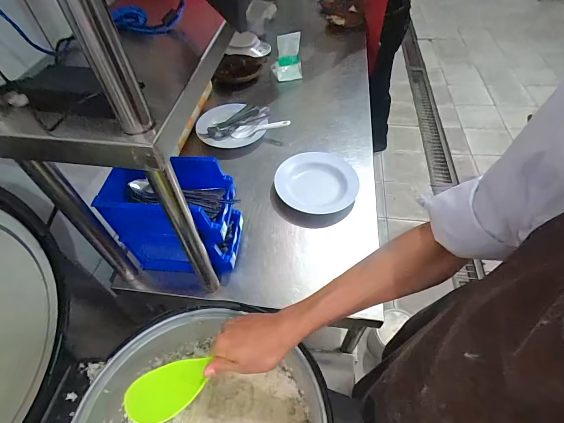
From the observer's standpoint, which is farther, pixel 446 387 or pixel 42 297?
pixel 42 297

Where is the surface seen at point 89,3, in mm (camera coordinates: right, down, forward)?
(-166, -178, 273)

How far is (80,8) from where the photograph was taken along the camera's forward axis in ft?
0.892

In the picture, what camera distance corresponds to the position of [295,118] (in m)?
1.056

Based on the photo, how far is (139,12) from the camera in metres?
0.516

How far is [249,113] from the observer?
40.96 inches

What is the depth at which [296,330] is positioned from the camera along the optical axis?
403mm

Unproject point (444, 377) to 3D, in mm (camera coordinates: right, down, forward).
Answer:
(151, 154, 296)

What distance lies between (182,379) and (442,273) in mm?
368

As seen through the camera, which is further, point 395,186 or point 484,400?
point 395,186

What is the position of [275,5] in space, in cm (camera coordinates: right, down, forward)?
(-2.7, -91.0, 140.3)

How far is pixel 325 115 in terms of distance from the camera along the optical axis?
1.111 m

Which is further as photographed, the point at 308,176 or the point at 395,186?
the point at 395,186

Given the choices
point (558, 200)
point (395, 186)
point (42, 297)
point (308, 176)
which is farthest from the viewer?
point (395, 186)

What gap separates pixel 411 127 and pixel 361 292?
2.376 m

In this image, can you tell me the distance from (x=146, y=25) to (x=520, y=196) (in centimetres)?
57.7

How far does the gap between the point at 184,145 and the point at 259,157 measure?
0.230 metres

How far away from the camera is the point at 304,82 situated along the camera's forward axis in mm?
1231

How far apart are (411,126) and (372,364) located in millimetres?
1821

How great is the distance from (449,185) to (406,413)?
6.472 ft

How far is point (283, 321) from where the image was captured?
409 mm

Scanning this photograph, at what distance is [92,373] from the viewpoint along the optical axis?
48.9 centimetres

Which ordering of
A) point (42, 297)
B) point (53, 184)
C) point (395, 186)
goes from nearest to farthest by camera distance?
point (42, 297) → point (53, 184) → point (395, 186)
